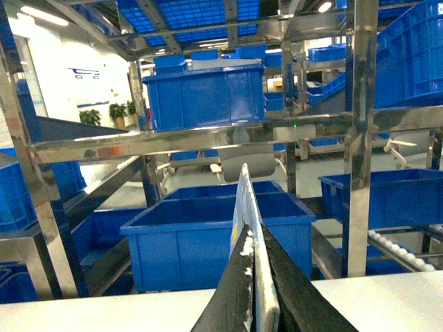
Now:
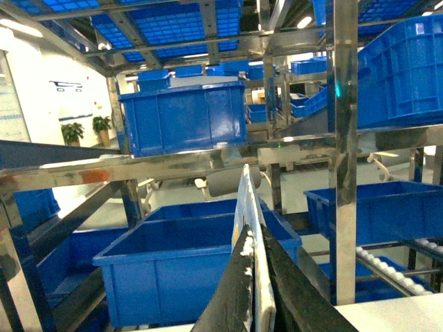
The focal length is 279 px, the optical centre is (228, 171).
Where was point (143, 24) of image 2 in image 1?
[166, 8]
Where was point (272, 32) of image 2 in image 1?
[292, 15]
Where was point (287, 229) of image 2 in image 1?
[302, 207]
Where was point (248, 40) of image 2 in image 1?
[267, 24]
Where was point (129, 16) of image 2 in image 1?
[153, 0]
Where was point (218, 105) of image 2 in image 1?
[237, 87]
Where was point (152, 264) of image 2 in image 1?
[174, 235]
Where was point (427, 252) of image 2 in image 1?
[440, 237]
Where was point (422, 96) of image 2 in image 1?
[440, 75]
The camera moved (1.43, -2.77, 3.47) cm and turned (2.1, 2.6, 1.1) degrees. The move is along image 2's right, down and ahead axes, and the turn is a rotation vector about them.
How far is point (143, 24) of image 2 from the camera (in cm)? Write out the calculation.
Same point in image 1: (166, 8)
Lens distortion: small
Corrected for the turn = (166, 8) rotated by (-2.1, -2.6, -1.1) degrees = (151, 21)
Shift in x = 151 - 143 = 8 px, too small to triangulate
Depth: about 80.0 cm
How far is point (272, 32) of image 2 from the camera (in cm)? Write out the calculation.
Same point in image 1: (292, 15)
Lens distortion: small
Corrected for the turn = (292, 15) rotated by (-2.1, -2.6, -1.1) degrees = (275, 28)
Shift in y = 28 - 32 = -4 px, too small to triangulate
Depth: about 89.0 cm
